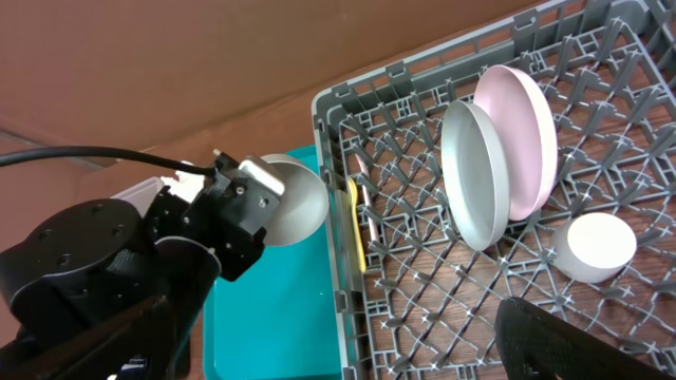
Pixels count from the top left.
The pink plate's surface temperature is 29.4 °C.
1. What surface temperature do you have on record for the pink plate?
29.4 °C
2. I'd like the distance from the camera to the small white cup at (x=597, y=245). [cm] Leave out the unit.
34.8
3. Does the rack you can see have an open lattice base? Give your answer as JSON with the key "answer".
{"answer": "yes"}
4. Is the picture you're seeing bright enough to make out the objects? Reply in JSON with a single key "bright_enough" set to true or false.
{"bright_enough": true}
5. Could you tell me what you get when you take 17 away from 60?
43
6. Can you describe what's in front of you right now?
A black robot arm holds a whitish cup over a teal surface beside a grey dish rack that has two plates, another whitish cup and some thin utensils in it, all on a brown surface.
